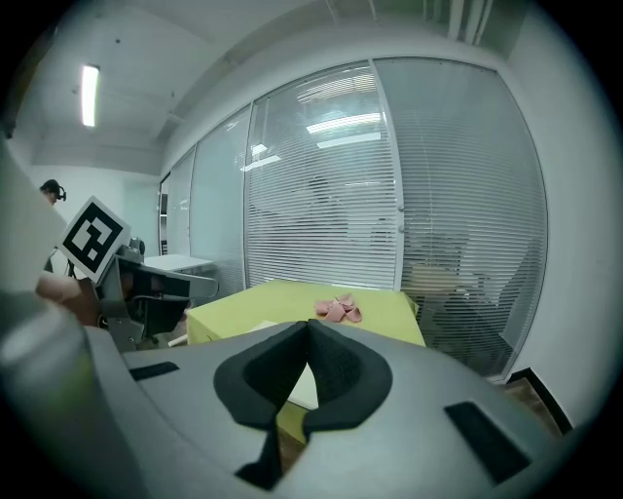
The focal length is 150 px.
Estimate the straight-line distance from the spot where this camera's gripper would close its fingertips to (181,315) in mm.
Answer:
159

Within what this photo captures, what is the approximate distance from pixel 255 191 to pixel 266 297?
0.776 metres

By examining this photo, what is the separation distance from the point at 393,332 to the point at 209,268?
1598mm

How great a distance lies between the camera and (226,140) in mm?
1153

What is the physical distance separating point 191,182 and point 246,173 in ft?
3.598

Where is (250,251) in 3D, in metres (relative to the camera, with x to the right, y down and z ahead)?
(-0.465, 0.041, 1.063)

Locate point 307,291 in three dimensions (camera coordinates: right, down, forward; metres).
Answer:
(-0.025, 0.229, 0.724)

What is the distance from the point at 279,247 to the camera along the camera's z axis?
3.116 feet

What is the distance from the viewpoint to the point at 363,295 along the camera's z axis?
0.652 meters

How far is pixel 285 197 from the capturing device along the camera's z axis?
35.95 inches

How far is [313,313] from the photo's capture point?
0.508m

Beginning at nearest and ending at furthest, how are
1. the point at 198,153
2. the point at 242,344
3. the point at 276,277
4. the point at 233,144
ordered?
the point at 242,344, the point at 276,277, the point at 233,144, the point at 198,153

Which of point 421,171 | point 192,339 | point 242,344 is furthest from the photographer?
point 421,171

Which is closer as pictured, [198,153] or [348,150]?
[348,150]

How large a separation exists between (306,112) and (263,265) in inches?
44.77

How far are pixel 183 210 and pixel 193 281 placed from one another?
2.161 m

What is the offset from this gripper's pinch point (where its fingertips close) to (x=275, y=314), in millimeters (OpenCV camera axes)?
(-124, 192, 389)

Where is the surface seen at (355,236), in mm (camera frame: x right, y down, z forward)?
(231, -54, 758)

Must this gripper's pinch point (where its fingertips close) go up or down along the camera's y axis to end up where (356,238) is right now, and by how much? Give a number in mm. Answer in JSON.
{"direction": "up", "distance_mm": 97}

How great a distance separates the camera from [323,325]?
0.314 ft

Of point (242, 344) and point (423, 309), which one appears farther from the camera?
point (423, 309)

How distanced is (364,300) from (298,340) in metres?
0.583

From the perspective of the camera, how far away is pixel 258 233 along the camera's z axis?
40.19 inches

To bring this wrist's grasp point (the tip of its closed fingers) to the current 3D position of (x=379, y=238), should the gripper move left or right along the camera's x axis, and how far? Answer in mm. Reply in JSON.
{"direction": "right", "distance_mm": 349}

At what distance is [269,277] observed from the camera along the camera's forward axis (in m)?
0.999

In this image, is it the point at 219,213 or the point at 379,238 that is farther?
the point at 219,213

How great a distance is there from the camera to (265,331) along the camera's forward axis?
0.086 metres
